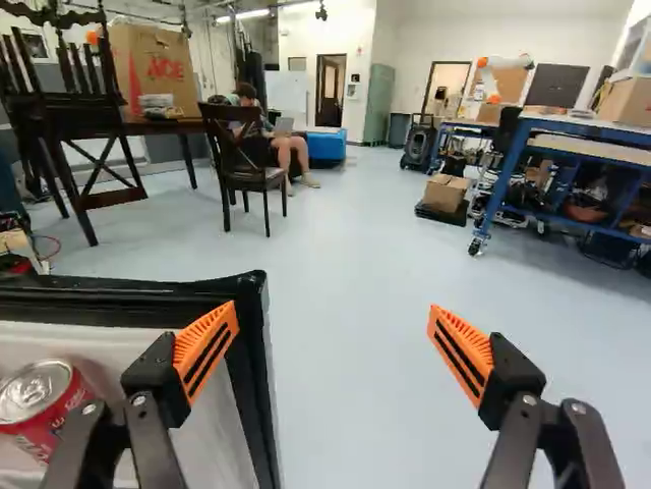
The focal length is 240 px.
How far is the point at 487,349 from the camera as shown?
13.2 cm

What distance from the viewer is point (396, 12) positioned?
19.195 ft

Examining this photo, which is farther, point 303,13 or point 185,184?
point 303,13

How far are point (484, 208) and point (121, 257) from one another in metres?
3.219

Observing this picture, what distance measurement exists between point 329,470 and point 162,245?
1.722 m

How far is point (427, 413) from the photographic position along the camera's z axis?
0.878m

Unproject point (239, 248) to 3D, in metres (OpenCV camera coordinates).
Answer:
(-0.701, -0.045, 1.757)

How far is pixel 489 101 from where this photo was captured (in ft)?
13.189

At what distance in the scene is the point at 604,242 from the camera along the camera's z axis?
2.087 metres

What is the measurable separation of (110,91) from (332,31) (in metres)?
6.549

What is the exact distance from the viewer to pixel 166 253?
1.624 metres

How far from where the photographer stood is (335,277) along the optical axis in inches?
60.81

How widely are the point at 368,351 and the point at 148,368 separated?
1072 millimetres

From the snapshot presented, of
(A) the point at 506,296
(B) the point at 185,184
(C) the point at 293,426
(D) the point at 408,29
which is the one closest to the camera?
(C) the point at 293,426

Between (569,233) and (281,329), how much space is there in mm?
3026

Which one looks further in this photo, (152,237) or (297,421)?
(152,237)

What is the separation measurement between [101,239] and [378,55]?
22.963 feet

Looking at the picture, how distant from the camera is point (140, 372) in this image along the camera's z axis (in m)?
0.107

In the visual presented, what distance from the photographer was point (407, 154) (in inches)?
177.77

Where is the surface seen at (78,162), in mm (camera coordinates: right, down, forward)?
(-2731, -973, 2492)

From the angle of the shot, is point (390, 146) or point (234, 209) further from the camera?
point (390, 146)

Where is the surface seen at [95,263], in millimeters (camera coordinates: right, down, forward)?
(-1490, 55, 1470)

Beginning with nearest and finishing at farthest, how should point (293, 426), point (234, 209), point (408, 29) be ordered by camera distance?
1. point (293, 426)
2. point (234, 209)
3. point (408, 29)
